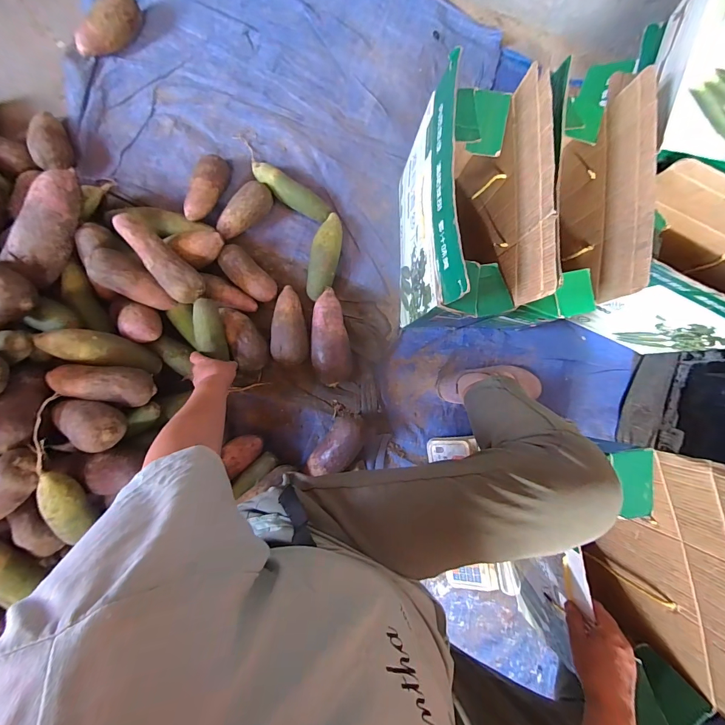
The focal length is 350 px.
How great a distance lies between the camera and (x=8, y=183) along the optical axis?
66.3 cm

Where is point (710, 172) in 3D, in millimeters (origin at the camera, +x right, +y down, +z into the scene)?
(505, -276, 509)

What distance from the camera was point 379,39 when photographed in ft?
2.64

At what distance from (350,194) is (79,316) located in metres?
0.59

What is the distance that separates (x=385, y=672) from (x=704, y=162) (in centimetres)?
75.0

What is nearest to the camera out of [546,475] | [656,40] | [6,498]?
[546,475]

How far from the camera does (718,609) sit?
1.441 feet

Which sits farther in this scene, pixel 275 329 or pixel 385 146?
pixel 385 146

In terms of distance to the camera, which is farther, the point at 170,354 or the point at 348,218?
the point at 348,218

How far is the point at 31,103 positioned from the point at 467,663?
1.27 metres

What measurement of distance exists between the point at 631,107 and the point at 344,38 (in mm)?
624

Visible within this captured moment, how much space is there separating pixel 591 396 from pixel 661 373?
6.92 inches

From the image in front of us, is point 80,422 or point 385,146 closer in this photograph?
point 80,422

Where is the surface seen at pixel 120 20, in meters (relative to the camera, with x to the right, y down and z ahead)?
(-0.492, -0.695, 0.713)

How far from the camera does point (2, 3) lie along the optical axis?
0.73 meters

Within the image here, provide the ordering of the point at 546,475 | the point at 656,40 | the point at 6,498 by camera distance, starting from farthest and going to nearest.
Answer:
1. the point at 656,40
2. the point at 6,498
3. the point at 546,475

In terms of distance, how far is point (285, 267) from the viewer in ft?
2.58

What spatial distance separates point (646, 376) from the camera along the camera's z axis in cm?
84.3

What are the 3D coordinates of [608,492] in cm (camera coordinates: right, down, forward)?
(24.9, 13.1, 35.4)

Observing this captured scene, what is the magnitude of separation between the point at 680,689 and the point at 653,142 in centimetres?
76.9

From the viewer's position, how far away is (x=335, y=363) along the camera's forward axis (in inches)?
28.62

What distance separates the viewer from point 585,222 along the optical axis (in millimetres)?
637

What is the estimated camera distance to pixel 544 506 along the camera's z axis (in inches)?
13.83
